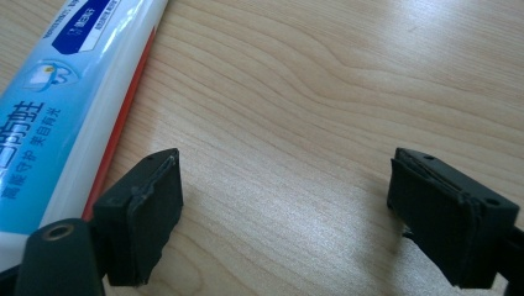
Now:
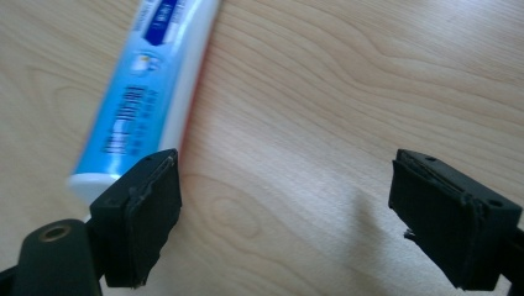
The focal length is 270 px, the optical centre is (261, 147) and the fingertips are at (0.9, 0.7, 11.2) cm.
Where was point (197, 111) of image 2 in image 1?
[128, 134]
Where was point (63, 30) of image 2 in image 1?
out of view
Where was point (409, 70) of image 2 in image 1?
[374, 82]
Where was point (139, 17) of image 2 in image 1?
[53, 23]
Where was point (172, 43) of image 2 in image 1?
[91, 52]
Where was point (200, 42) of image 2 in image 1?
[134, 52]
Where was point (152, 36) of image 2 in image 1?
[65, 43]
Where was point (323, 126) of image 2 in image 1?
[280, 147]
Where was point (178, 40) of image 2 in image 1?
[103, 48]
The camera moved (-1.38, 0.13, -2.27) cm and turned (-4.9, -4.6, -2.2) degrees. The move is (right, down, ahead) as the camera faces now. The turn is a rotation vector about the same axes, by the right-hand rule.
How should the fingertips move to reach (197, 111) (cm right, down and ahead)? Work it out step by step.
In image 1: (128, 134)
Lens distortion: small
Corrected for the turn = (128, 134) rotated by (4.9, 4.6, 2.2) degrees = (154, 107)
Disparity in x = 154 − 197 = -43 px
Pixels from centre = 154 − 261 = -107 px
Depth = (focal length × move right − pixels from centre × move ahead) ÷ disparity = (270 × (-1.38) − (-107) × (-2.27)) ÷ (-43) = (-372.6 − 242.89) ÷ (-43) = -615.49 ÷ (-43) = 14.3 cm
Right of the camera = (x − centre x) × depth ÷ focal length = (197 − 261) × 14.3 ÷ 270 = -3.4 cm
Down from the camera = (y − centre y) × depth ÷ focal length = (111 − 147) × 14.3 ÷ 270 = -1.9 cm
From the fingertips = (right, down, depth) − fingertips = (-3.4, -1.9, 14.3) − (0.9, 0.7, 11.2) = (-4.3, -2.6, 3.1) cm
Between the fingers? no
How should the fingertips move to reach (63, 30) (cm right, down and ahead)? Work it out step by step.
In image 1: out of view, so can't triangulate
Estimated depth ≈ 18.1 cm
Right of the camera ≈ -13.4 cm
Down from the camera ≈ -8.0 cm
From the fingertips = (right, down, depth) − fingertips = (-13.4, -8.0, 18.1) − (0.9, 0.7, 11.2) = (-14.3, -8.7, 6.9) cm
Between the fingers? no
